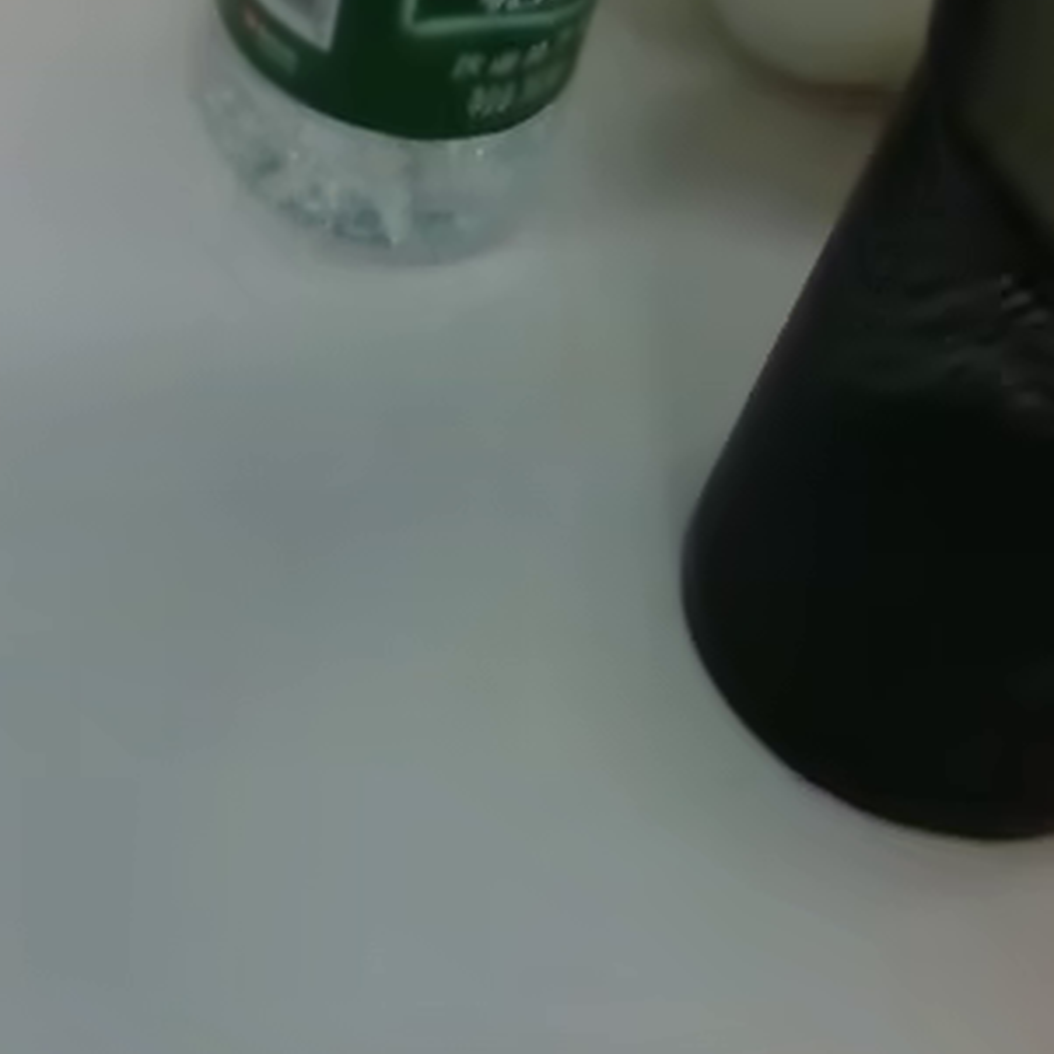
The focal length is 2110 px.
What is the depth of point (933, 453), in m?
0.253
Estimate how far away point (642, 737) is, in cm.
30.6
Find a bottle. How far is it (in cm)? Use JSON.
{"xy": [397, 29], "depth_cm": 30.5}
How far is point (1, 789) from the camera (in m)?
0.284
